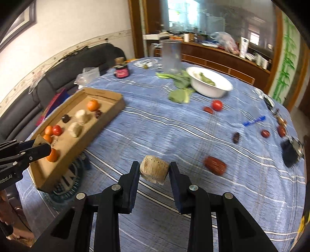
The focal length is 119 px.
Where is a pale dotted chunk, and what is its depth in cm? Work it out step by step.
Pixel: (154, 169)
Endpoints: (140, 163), (167, 175)
Span in pixels = √((167 - 140)² + (175 - 163)²) = 30 px
Real span ≈ 2.8 cm
Distance = focal length · real span / span in pixels = 119 · 2.8 / 30 = 11.1 cm
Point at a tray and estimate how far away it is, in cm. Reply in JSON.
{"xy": [108, 94], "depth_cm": 31.2}
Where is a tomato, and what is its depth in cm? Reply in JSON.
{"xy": [216, 104], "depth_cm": 27.2}
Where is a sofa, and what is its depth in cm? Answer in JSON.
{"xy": [67, 70], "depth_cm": 81.6}
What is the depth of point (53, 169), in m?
0.160
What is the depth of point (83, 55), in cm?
87.4
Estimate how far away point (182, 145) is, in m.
0.223
